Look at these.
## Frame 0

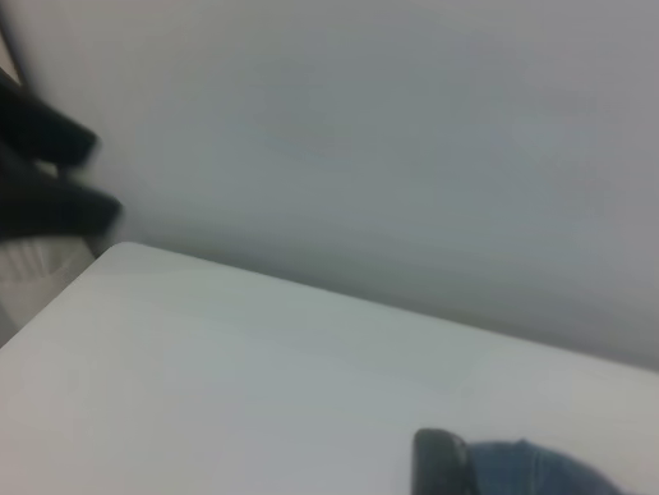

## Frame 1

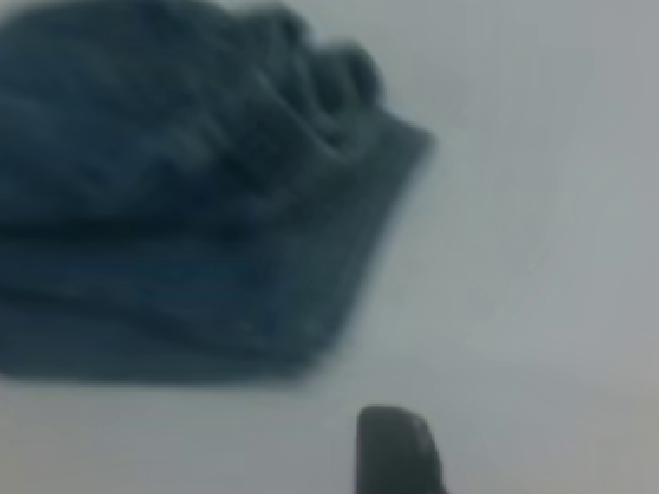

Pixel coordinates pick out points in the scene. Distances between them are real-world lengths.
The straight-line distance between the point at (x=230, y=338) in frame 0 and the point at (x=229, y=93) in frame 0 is 315 millimetres.
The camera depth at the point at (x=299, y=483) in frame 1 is 504 millimetres.
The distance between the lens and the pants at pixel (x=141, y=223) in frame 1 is 568 millimetres.
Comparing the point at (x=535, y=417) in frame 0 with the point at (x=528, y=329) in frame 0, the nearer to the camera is the point at (x=535, y=417) in frame 0.
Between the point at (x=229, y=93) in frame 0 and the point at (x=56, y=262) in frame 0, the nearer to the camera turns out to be the point at (x=229, y=93) in frame 0.
